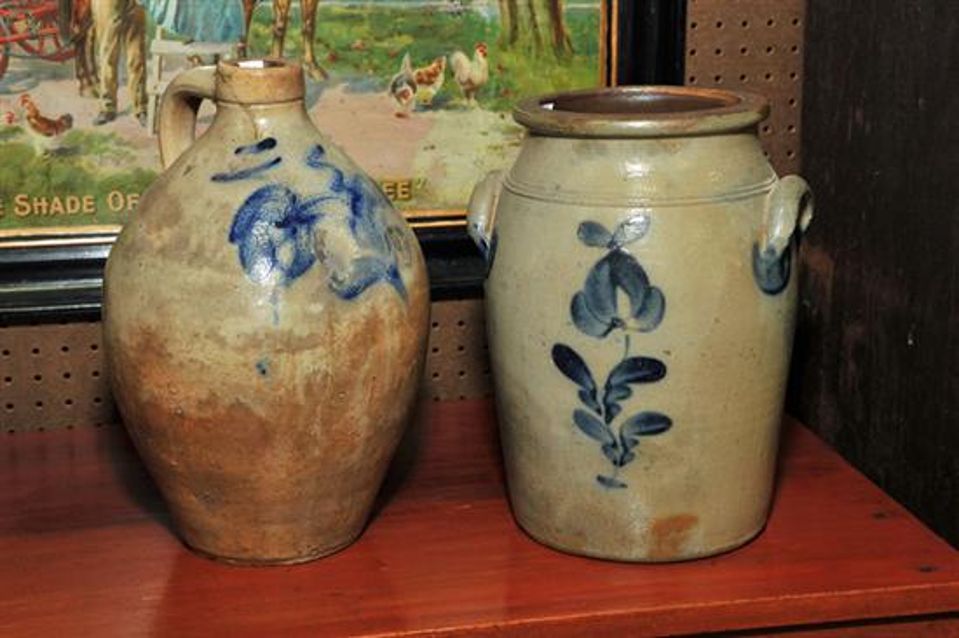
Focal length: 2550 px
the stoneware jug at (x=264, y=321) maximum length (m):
0.35
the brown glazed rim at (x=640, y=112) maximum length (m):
0.18
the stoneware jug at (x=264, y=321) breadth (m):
0.23
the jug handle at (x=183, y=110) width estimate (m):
0.03
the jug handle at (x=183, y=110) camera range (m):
1.89
